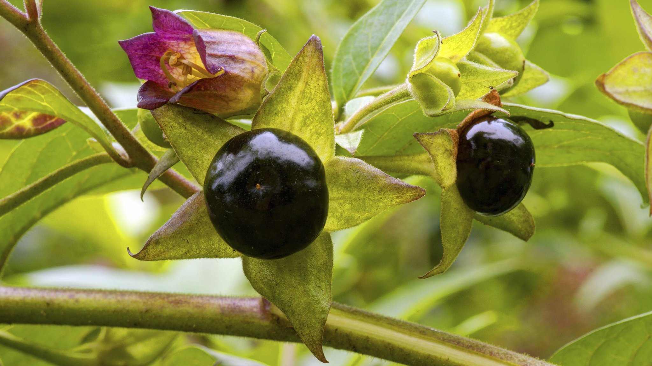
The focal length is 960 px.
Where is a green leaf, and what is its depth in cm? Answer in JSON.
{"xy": [582, 143], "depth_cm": 14.5}
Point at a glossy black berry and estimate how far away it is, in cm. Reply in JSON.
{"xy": [266, 193], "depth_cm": 11.0}
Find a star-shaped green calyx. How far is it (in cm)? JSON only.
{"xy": [342, 179], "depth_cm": 11.7}
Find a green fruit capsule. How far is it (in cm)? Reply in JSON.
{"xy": [502, 52], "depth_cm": 13.2}
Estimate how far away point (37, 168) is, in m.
0.160
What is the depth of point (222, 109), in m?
0.120
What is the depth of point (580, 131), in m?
0.141
